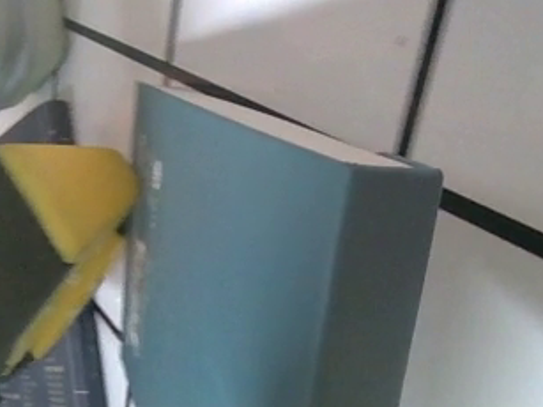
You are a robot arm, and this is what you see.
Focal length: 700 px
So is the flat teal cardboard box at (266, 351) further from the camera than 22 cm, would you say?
No
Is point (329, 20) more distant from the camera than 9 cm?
Yes
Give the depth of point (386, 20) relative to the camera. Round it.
~14 cm
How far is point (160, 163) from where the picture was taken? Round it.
~17 cm
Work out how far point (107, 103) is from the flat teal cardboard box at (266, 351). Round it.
~18 cm
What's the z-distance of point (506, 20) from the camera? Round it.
~12 cm
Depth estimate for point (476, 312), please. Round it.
~12 cm
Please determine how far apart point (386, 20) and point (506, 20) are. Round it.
~3 cm
